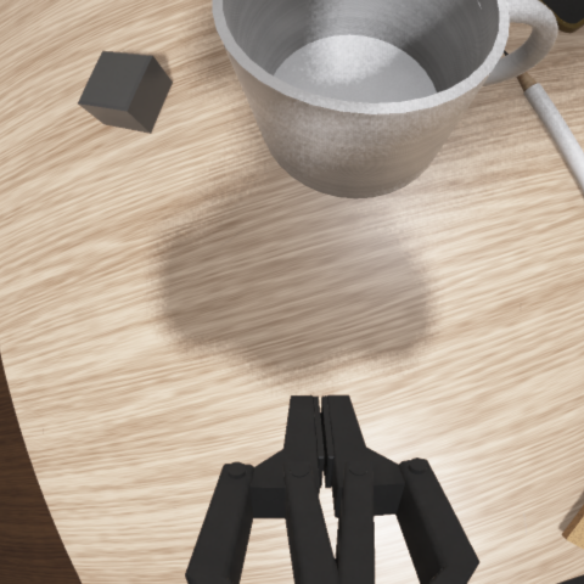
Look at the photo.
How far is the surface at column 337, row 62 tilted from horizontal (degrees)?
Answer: 0
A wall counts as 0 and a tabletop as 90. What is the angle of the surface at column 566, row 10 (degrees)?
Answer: 90
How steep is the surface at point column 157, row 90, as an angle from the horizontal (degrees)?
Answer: 90
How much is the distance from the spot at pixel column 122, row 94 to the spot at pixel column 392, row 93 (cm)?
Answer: 11.9
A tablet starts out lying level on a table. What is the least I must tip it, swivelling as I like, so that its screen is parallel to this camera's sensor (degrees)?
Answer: 6
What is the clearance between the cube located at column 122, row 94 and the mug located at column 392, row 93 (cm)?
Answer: 4.6
